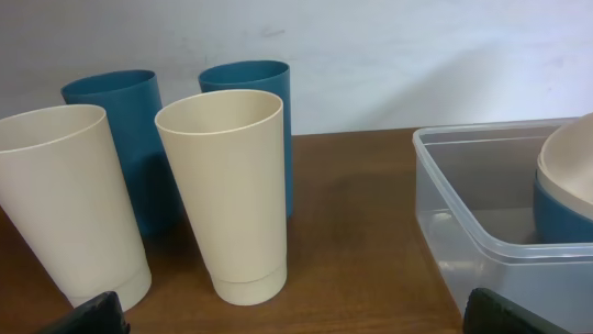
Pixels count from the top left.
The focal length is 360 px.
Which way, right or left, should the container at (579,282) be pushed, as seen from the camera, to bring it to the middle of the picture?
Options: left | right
left

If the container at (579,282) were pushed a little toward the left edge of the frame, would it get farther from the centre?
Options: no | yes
no

